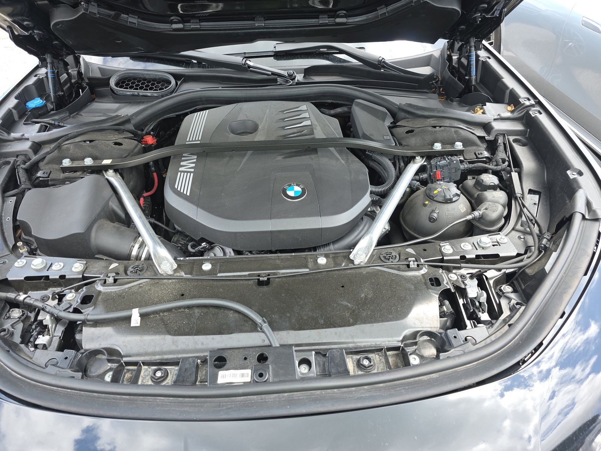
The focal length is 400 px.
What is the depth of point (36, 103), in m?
1.282
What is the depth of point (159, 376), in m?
0.782
